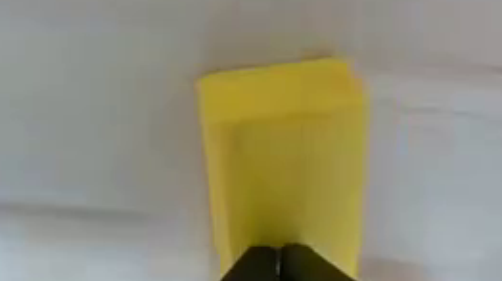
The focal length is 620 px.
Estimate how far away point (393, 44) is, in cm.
10.5
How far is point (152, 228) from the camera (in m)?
0.120
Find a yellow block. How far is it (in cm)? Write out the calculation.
Location: (282, 111)
Edges: (207, 167), (365, 167)
Span in the image = 365 - 207 = 158 px
Actual span: about 2.7 cm
Distance from the camera = focal length * actual span / span in the image = 620 * 2.7 / 158 = 10.6 cm
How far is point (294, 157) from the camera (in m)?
0.103
